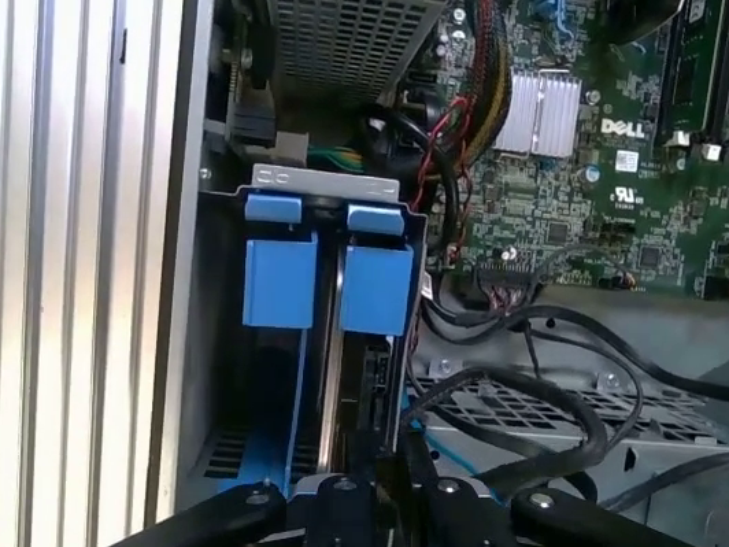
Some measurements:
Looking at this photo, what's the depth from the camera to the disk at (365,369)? Maybe 17.2 cm.
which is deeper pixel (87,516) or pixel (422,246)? Pixel (87,516) lies farther out.
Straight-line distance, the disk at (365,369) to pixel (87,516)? It comes to 23.9 cm.
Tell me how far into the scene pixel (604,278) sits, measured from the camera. Somewhere near 31.9 cm.
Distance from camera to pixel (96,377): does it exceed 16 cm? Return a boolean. True
